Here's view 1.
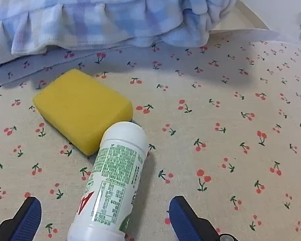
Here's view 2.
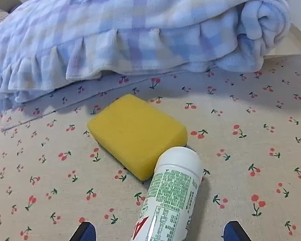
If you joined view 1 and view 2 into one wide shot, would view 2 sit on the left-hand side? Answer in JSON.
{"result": "yes"}

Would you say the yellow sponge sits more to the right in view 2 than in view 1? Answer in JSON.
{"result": "yes"}

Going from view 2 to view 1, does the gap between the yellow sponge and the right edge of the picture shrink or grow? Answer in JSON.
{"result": "grow"}

